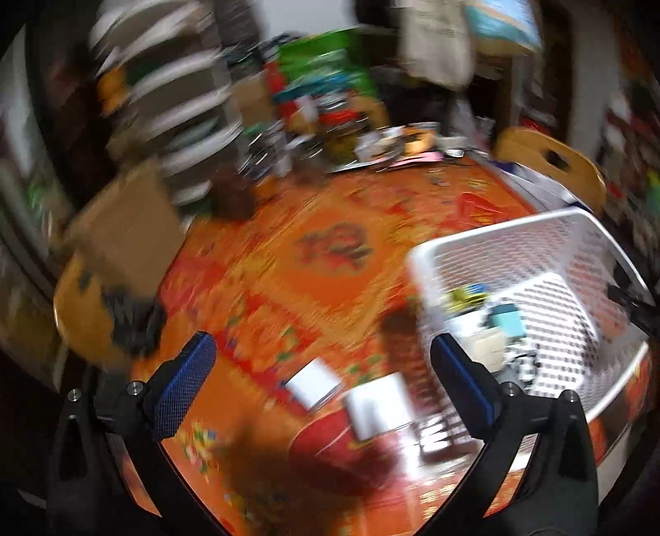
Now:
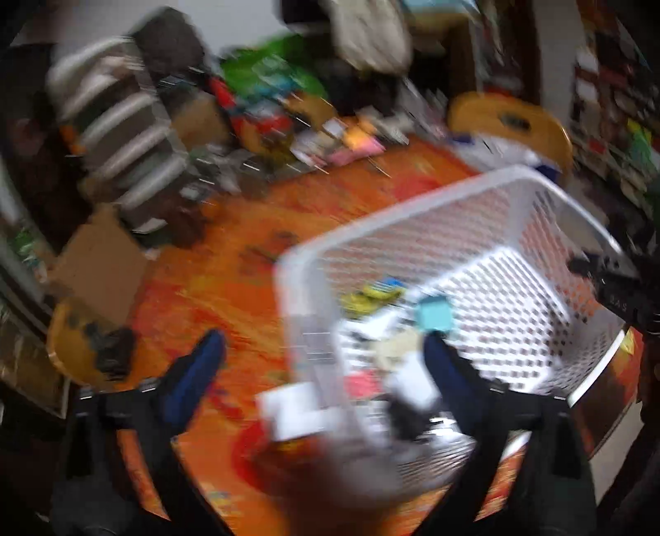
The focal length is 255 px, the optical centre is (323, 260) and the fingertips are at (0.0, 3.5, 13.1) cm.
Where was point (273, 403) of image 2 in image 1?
[365, 401]
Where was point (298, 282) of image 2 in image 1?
[424, 276]
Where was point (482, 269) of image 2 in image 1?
[538, 288]
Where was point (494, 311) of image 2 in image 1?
[545, 324]
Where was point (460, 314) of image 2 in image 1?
[523, 322]
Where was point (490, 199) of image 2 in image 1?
[554, 230]
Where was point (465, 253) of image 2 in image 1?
[527, 272]
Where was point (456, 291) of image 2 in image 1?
[520, 303]
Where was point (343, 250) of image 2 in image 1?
[450, 253]
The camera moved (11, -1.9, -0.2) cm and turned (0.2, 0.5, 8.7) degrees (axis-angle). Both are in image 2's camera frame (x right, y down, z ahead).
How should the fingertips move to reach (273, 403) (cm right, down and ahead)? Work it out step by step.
In image 1: (365, 401)
Lens distortion: too large to triangulate
Estimated depth: about 23.9 cm
Right of the camera: about -5.4 cm
Down from the camera: about 15.3 cm
Offset = (right, down, depth) - fingertips = (-5.4, 15.3, 23.9) - (0.0, 3.5, 13.1) = (-5.4, 11.8, 10.8) cm
Would the fingertips close on that exact spot? no
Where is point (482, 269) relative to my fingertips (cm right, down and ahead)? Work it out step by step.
In image 1: (538, 288)
Lens distortion: too large to triangulate
Estimated depth: about 28.8 cm
Right of the camera: about 20.9 cm
Down from the camera: about 1.2 cm
Offset = (right, down, depth) - fingertips = (20.9, 1.2, 28.8) - (0.0, 3.5, 13.1) = (20.9, -2.3, 15.7) cm
Would the fingertips close on that exact spot? no
